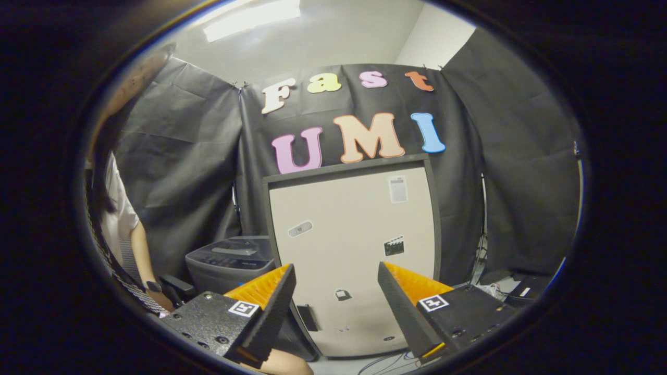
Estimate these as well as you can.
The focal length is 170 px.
hey which is further back, pixel (380, 114) or pixel (299, 207)
pixel (380, 114)

What's the camera depth reading for pixel (427, 133), in inches? No need to be exact. Just the number.
31

Camera distance of pixel (373, 241), in inches? No need to be exact. Just the number.
11

Tell me the distance from the viewpoint to pixel (332, 202). Use inches. No need to be exact. Just the number.
11

